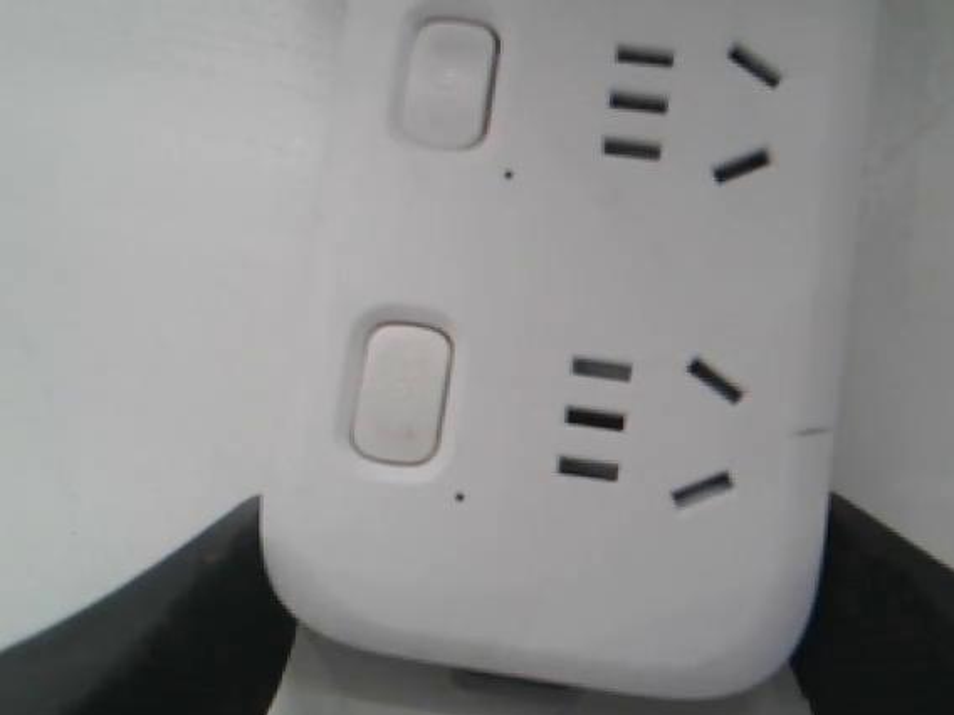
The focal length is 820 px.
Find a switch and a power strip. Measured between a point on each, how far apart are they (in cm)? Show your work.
Switch: pixel (454, 54), depth ≈ 10.7 cm
Power strip: pixel (558, 437), depth ≈ 9.8 cm
Offset across the image ≈ 5.0 cm
Depth offset = 10.7 - 9.8 = 0.9 cm
Straight-line distance = √(offset across the image² + depth offset²) = √(5.0² + 0.9²) = 5.1 cm
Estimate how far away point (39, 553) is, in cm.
13.0
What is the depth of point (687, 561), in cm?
9.5
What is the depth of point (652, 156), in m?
0.104
